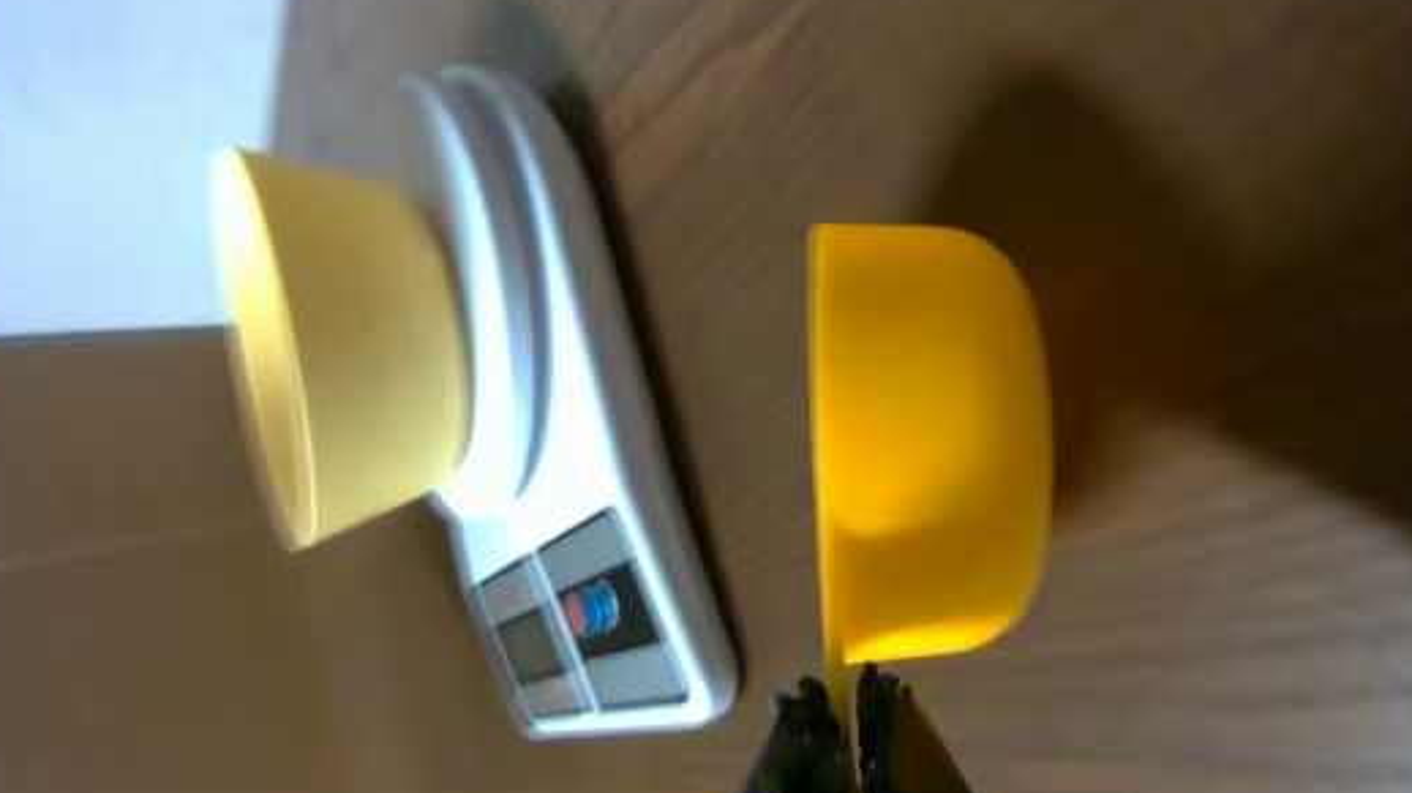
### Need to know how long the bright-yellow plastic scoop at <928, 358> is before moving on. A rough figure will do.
It's 5cm long.

